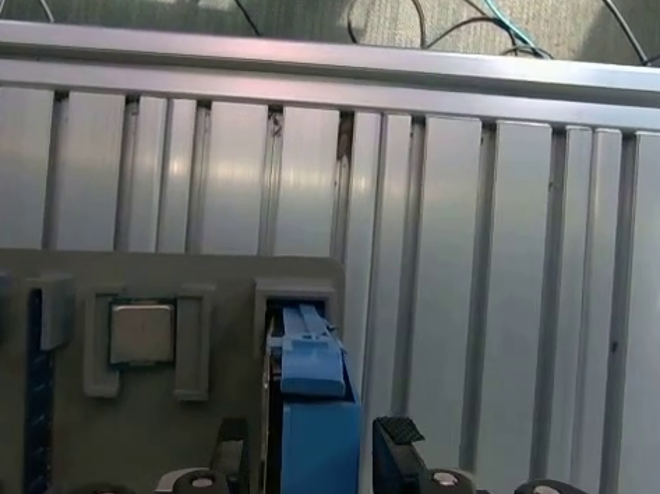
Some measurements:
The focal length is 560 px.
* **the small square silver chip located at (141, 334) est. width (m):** 0.033
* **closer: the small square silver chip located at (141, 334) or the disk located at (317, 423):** disk
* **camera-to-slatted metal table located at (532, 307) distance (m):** 0.308
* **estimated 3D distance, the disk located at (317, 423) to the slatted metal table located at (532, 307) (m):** 0.210
